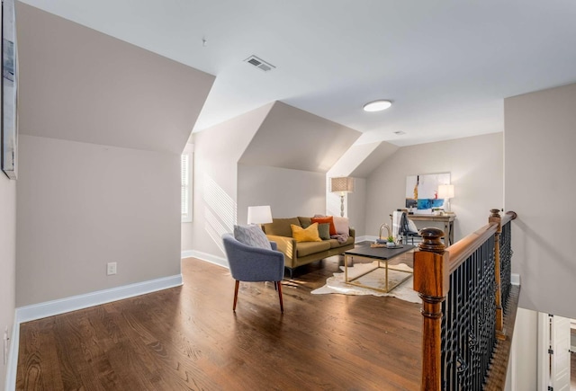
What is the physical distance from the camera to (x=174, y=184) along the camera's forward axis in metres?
3.59

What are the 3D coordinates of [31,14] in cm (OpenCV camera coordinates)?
(-185, -131, 192)

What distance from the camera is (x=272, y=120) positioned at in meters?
3.99

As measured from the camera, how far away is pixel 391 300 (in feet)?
10.1

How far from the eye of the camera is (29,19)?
1932 mm

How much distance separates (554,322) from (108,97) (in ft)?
22.9

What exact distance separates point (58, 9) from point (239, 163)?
109 inches

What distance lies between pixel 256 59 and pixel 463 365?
109 inches

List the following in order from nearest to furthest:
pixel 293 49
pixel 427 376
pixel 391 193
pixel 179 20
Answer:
1. pixel 427 376
2. pixel 179 20
3. pixel 293 49
4. pixel 391 193

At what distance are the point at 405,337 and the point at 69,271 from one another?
336cm

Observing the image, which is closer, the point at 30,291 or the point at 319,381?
the point at 319,381

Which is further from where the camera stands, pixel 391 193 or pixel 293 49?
pixel 391 193

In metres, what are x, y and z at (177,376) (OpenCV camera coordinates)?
(-0.73, 1.20, 1.76)

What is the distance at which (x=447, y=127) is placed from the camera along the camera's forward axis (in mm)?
5109

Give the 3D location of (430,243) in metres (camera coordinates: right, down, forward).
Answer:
(0.48, 0.16, 0.90)

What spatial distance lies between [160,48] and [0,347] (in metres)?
2.37

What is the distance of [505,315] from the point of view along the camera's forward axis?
262cm

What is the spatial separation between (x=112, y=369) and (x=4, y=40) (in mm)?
2004

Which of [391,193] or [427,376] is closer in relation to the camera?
[427,376]

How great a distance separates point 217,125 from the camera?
4.70 meters

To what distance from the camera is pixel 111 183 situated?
306 centimetres

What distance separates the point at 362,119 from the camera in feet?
15.0

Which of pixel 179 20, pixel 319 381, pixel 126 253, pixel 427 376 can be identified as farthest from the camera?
pixel 126 253
